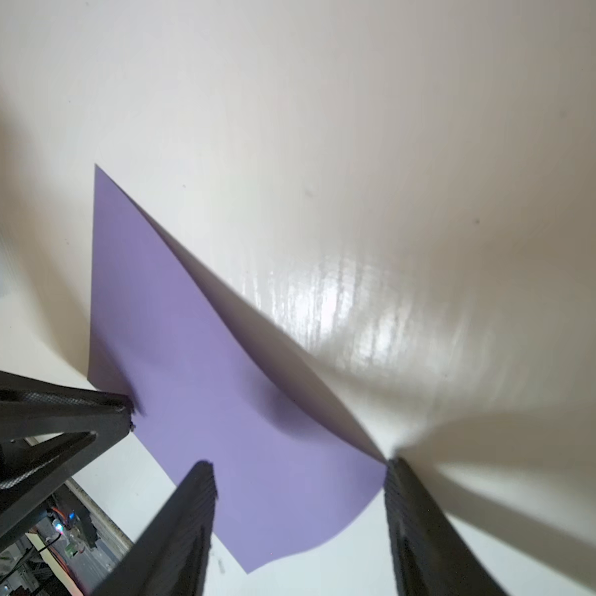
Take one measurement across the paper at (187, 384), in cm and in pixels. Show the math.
Physical size ~ 14.1 cm
Edges: (92, 284), (332, 536)
Size in pixels = sqrt((332 - 92)**2 + (536 - 284)**2) = 348 px
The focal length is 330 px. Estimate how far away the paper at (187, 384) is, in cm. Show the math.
Depth = focal length * physical size / size in pixels = 330 * 14.1 / 348 = 13.4 cm
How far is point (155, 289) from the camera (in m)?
0.12
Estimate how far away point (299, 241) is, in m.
0.08
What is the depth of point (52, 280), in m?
0.18
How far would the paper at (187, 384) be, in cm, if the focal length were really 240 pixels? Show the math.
Depth = focal length * physical size / size in pixels = 240 * 14.1 / 348 = 9.7 cm
